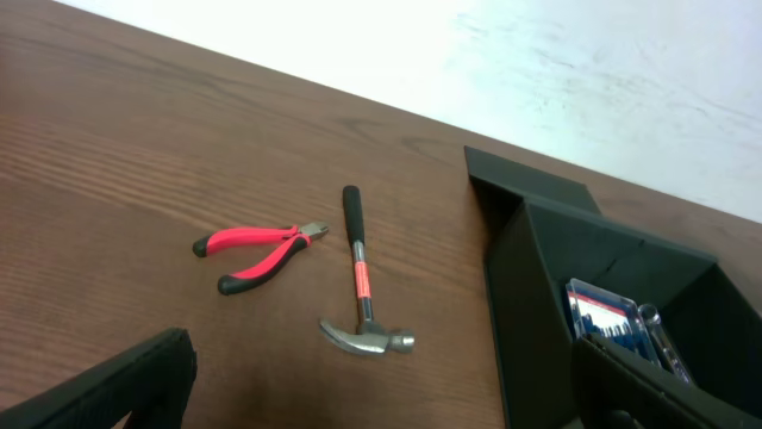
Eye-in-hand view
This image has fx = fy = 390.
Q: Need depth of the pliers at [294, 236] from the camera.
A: The camera is separated from the pliers at [294, 236] by 0.316 meters.
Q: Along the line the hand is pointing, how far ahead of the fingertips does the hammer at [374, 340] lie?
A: For the fingertips to be even with the hammer at [374, 340], the arm must advance 0.131 meters.
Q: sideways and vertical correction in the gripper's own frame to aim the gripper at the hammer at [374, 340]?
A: In the end effector's frame, pointing the fingers straight at the hammer at [374, 340] calls for a shift of 0.006 meters left and 0.122 meters down.
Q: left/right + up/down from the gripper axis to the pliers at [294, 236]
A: In the tool frame, pointing the fingers straight at the pliers at [294, 236] calls for a shift of 0.072 meters left and 0.082 meters down.
